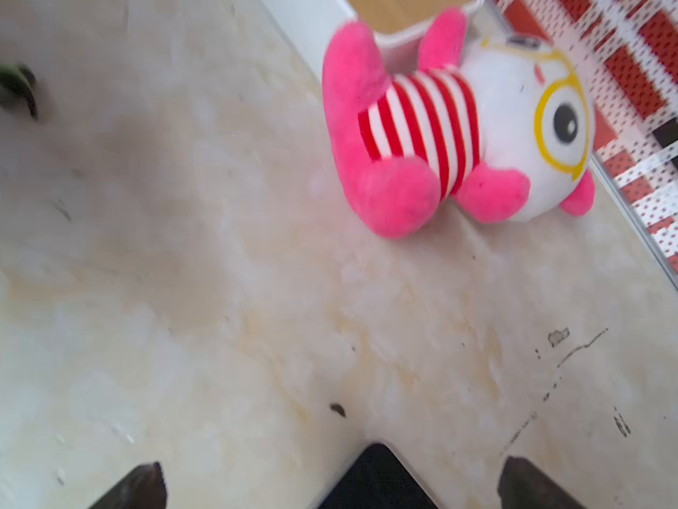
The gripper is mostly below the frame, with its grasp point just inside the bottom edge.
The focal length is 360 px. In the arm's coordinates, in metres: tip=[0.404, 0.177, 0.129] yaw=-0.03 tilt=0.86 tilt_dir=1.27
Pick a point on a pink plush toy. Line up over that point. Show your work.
Pink plush toy: at (476, 130)
Where the gripper would land: (265, 462)
Gap right in the picture ≈ 0.110 m
Gap up in the picture ≈ 0.182 m
Picture right, in the arm's axes = (cos(yaw), sin(yaw)) = (cos(-0.03), sin(-0.03)) = (1.000, -0.030)
Picture up, in the arm's axes = (-sin(yaw), cos(yaw)) = (0.030, 1.000)
Move = gap right * picture right + gap up * picture up = 0.110 * (1.000, -0.030) + 0.182 * (0.030, 1.000) = (0.115, 0.179) m
Goal = tip + move = (0.404, 0.177) + (0.115, 0.179) = (0.519, 0.356) m
Distance to move = sqrt(0.115^2 + 0.179^2) = 0.213 m
Lined up already (within 0.02 m)? 0.213 >= 0.02, so no
